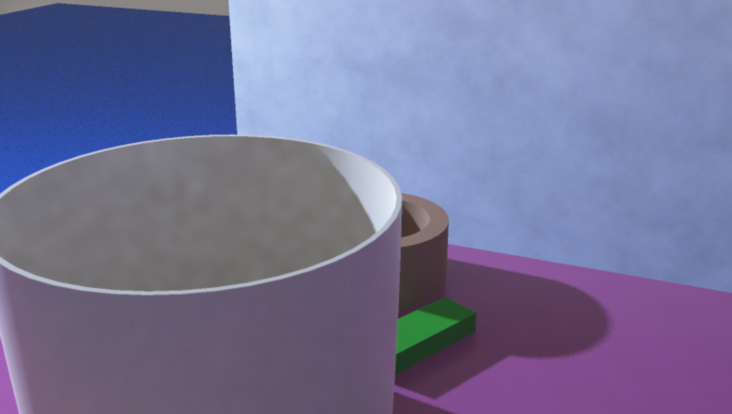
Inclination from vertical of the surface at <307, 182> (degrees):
1°
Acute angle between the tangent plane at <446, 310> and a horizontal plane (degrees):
0°
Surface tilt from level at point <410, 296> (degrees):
90°
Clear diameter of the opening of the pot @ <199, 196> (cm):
18.1 cm
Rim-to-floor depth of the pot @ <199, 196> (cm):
13.5 cm
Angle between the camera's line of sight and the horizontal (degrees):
23°
